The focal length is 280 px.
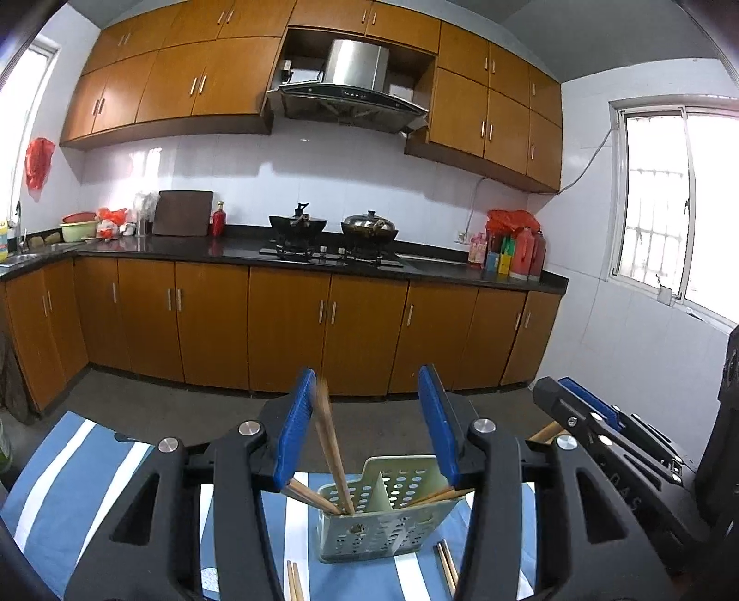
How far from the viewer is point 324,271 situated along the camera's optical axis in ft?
4.230

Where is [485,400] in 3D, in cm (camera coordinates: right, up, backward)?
(77.2, -66.0, -169.8)

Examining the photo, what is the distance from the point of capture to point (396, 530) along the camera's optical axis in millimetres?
218

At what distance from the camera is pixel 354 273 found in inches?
52.09

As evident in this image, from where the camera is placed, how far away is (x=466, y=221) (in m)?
1.974

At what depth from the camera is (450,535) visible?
27.8 centimetres

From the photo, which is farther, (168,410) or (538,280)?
(538,280)

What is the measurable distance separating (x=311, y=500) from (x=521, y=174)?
2.032 m

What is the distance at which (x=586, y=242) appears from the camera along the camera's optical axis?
146.5cm

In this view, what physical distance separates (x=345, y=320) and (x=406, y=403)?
0.655 metres

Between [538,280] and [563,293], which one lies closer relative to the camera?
[563,293]

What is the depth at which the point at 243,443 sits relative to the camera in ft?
0.223

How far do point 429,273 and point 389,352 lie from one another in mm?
468

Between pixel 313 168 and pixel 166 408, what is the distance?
165.4 cm

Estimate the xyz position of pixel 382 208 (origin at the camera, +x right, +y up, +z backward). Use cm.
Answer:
(9.3, 61.0, -182.5)

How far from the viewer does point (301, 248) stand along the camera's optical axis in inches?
57.27

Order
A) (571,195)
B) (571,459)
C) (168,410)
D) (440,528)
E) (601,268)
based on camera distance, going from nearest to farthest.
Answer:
(571,459), (440,528), (168,410), (601,268), (571,195)

